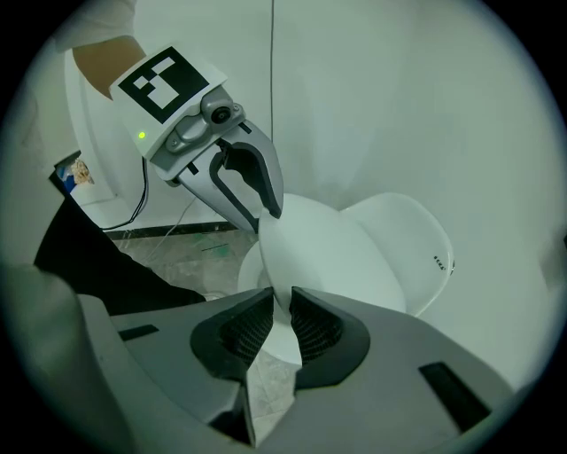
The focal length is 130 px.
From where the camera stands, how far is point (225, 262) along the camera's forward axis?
69.6cm

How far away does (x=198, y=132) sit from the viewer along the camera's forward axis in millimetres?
91

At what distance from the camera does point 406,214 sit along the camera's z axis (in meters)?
0.34

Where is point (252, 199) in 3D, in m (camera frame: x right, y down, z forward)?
(-0.182, -0.141, 0.733)

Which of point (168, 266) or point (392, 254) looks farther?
point (168, 266)

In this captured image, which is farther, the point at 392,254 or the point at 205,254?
the point at 205,254

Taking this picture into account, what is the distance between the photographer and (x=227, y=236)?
788 mm

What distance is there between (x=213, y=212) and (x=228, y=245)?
0.691 ft

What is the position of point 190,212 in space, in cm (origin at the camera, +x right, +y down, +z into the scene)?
(-49.9, -6.8, 62.9)

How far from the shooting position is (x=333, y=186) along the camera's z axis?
83.5 cm

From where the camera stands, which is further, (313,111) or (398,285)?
(313,111)

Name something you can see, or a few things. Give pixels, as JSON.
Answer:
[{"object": "white toilet", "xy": [413, 238]}]

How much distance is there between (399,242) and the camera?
35.0 centimetres

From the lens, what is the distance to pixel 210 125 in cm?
9.5

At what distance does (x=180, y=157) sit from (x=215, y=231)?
76.9cm

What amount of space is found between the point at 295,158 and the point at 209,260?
27.74 inches

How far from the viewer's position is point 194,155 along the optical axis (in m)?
0.10

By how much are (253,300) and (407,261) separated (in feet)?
1.52
